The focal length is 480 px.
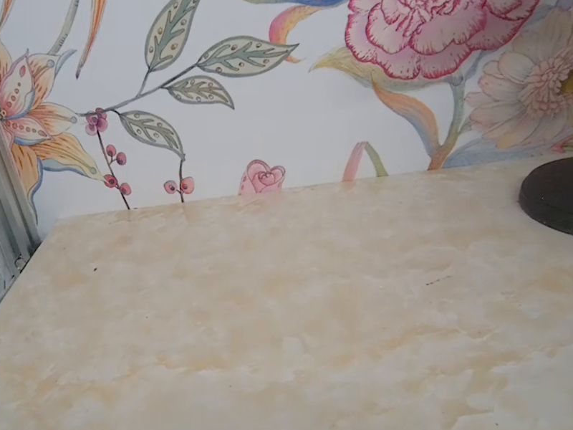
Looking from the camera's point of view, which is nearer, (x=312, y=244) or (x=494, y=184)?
(x=312, y=244)

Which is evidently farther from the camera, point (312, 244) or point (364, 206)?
point (364, 206)

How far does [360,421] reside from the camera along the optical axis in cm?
26.6

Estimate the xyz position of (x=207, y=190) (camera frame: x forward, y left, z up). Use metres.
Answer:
(0.516, 0.088, 0.025)

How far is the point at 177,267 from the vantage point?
408 mm

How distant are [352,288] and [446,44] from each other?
0.768ft

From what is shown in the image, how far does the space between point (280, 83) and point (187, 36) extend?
96 millimetres

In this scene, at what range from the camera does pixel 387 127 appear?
1.650ft

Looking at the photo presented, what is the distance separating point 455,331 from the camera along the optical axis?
32.4 centimetres

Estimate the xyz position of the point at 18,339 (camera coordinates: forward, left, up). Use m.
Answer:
(0.335, 0.208, -0.090)

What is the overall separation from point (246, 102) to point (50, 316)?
263mm

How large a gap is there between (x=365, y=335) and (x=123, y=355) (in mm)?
163

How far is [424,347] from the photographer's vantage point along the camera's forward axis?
1.021ft

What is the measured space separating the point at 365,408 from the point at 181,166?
0.313m

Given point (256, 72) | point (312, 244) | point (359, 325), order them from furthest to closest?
1. point (256, 72)
2. point (312, 244)
3. point (359, 325)

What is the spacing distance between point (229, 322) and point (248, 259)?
8.0cm

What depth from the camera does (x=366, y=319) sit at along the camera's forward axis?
1.103 ft

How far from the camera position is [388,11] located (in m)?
0.460

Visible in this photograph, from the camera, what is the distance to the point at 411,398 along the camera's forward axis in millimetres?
278

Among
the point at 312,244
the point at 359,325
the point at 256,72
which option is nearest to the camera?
the point at 359,325

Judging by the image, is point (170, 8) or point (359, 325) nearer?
point (359, 325)

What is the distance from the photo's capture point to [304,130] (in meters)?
0.498

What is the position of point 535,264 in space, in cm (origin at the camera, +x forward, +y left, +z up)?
(37.7, -16.5, -3.4)
